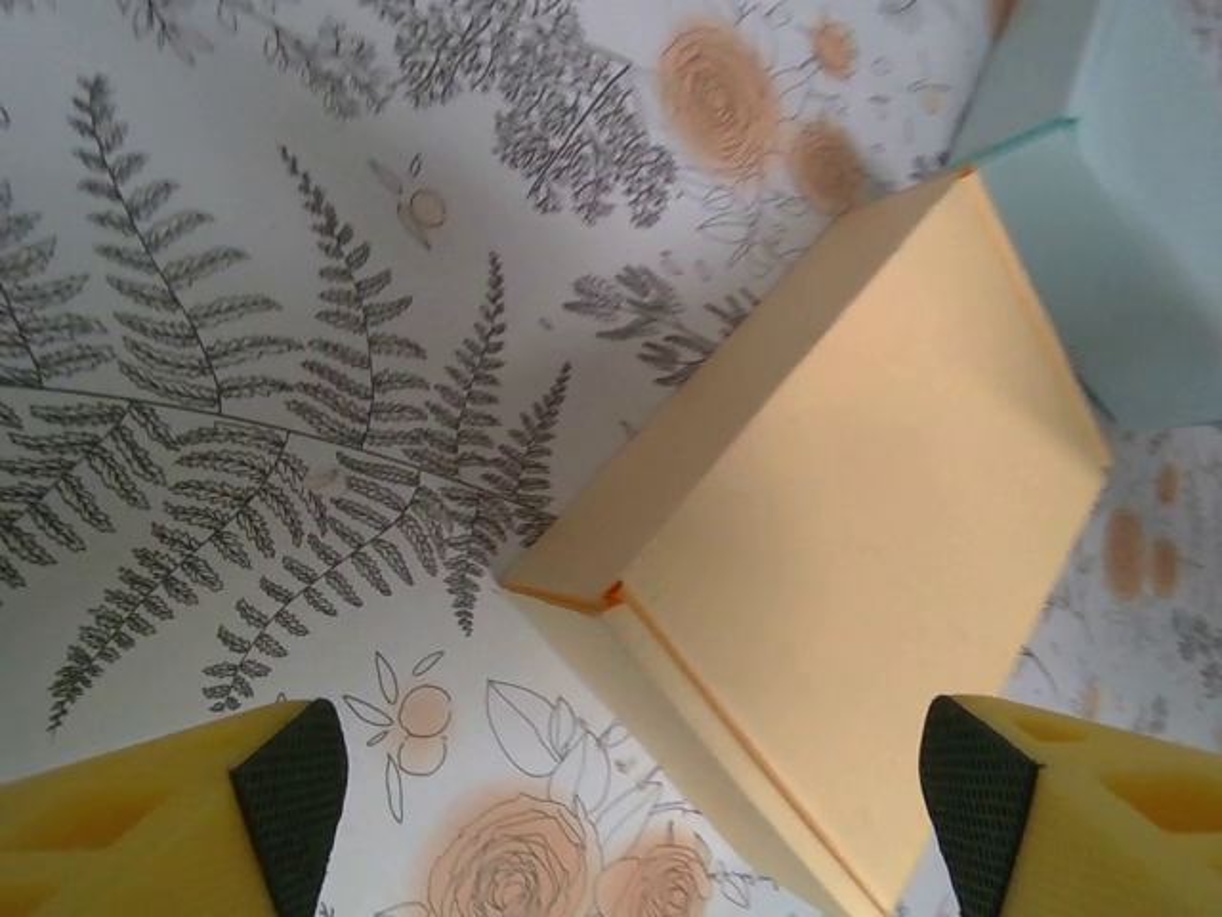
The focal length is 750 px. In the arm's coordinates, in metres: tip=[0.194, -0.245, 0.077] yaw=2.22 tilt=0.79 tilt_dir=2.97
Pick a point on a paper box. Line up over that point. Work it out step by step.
Paper box: at (825, 545)
Where the gripper would land: (435, 650)
Gap right in the picture: about 0.066 m
Gap up in the picture: about 0.019 m
Picture right, in the arm's axes = (cos(yaw), sin(yaw)) = (cos(2.22), sin(2.22)) = (-0.605, 0.797)
Picture up, in the arm's axes = (-sin(yaw), cos(yaw)) = (-0.797, -0.605)
Move = gap right * picture right + gap up * picture up = 0.066 * (-0.605, 0.797) + 0.019 * (-0.797, -0.605) = (-0.055, 0.041) m
Target = tip + move = (0.194, -0.245) + (-0.055, 0.041) = (0.139, -0.204) m
Length of the move = sqrt((-0.055)^2 + 0.041^2) = 0.069 m
Lined up before the move (within 0.02 m)? 0.069 >= 0.02, so no
